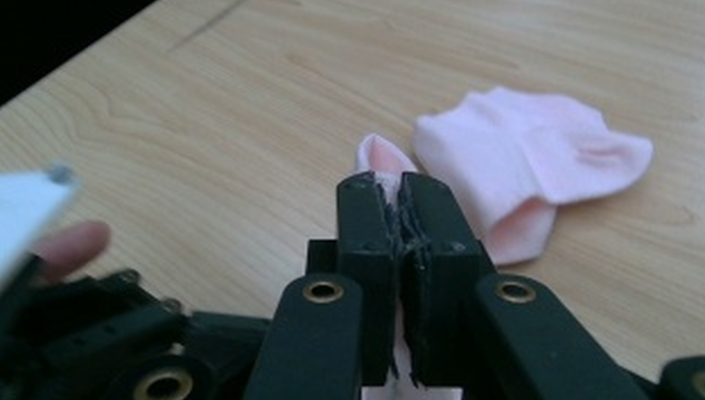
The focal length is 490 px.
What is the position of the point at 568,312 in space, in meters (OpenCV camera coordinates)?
(0.029, 0.015, 0.067)

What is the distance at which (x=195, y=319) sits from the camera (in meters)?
0.18

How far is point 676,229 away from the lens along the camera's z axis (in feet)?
0.72

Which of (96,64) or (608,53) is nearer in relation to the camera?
(608,53)

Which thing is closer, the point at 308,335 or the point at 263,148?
the point at 308,335

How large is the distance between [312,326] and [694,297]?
0.20 m

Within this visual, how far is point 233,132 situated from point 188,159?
0.03 meters

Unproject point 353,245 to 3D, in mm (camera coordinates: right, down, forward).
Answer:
(0, 7, 80)

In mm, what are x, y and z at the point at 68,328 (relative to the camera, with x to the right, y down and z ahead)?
(-90, 41, 155)

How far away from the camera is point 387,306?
80 millimetres

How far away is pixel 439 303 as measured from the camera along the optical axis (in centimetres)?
7.8

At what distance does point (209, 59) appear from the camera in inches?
14.05

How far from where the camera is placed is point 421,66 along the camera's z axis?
0.31 m

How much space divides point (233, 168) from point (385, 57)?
125mm

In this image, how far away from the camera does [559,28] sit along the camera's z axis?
315 mm

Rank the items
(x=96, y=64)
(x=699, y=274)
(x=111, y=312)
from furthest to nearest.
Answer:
(x=96, y=64) > (x=699, y=274) > (x=111, y=312)

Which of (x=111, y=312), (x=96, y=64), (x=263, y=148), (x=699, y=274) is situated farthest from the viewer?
(x=96, y=64)

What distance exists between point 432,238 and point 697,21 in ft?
1.05

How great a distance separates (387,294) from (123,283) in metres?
0.13

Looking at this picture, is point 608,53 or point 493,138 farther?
point 608,53

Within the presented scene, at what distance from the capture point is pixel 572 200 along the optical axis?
0.22m

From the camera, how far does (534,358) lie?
0.06 metres
